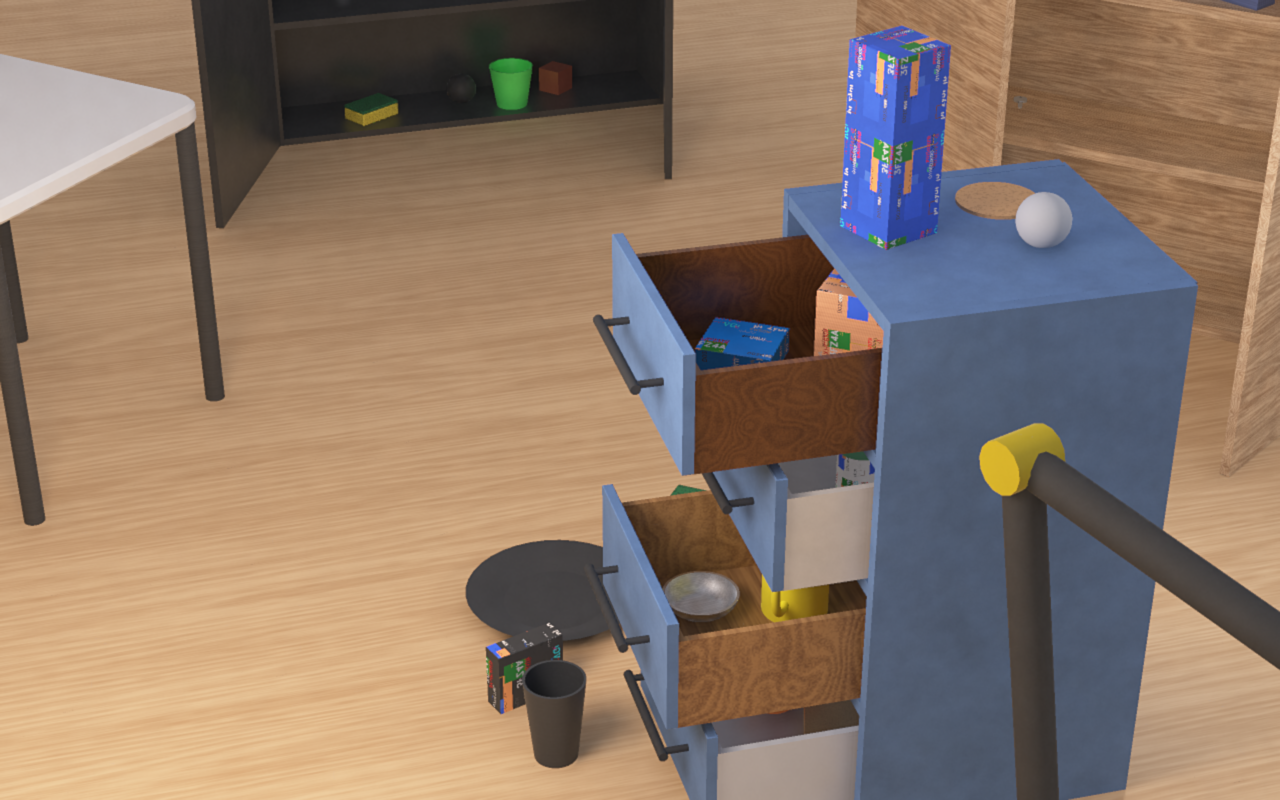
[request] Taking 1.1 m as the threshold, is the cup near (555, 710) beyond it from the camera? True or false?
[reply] True.
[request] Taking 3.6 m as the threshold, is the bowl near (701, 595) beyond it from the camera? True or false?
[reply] False.
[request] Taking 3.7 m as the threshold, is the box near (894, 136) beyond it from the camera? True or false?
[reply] False.
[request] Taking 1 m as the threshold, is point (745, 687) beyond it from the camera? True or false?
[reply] True.
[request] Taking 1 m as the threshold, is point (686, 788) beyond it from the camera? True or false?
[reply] True.
